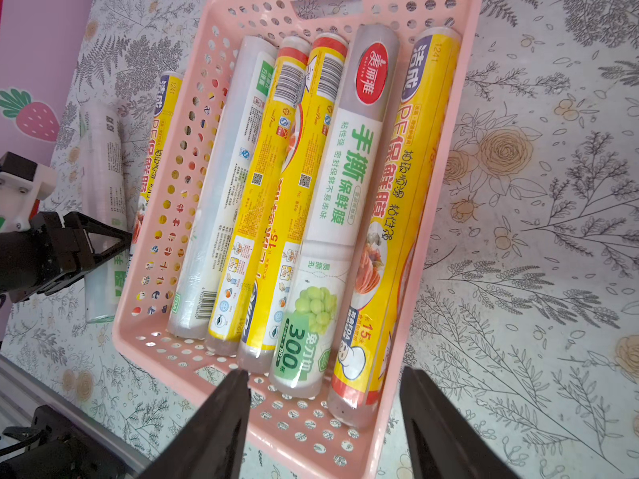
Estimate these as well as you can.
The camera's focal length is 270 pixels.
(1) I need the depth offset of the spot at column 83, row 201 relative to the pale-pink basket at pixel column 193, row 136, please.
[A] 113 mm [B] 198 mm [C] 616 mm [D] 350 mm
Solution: A
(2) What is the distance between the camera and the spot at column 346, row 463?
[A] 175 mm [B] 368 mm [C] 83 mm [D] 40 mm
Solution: A
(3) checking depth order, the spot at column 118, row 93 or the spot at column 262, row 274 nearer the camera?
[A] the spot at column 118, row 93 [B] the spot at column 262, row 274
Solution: B
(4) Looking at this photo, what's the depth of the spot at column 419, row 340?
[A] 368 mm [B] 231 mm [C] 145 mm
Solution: B
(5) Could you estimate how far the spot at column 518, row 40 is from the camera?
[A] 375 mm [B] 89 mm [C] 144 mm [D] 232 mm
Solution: D
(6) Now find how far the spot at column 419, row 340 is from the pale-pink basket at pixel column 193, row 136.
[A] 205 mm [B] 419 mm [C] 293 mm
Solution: C
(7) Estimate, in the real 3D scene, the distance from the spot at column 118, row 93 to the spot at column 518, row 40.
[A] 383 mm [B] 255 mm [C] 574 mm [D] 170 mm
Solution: C
